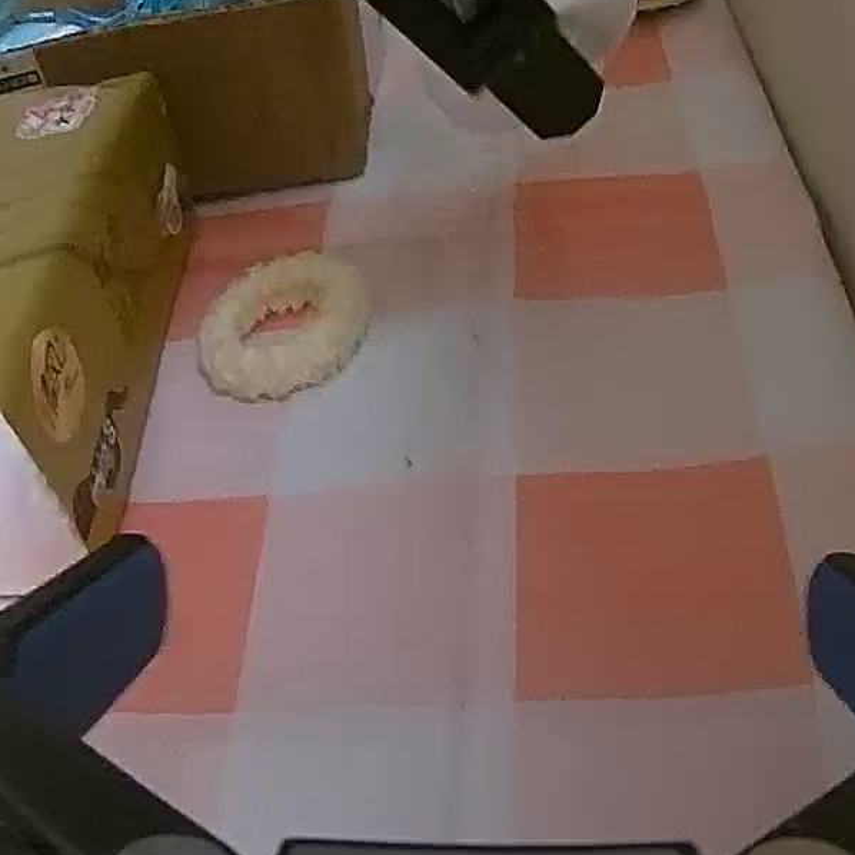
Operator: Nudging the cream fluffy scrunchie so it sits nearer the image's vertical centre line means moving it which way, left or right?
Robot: right
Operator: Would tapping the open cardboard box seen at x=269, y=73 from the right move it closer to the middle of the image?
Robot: no
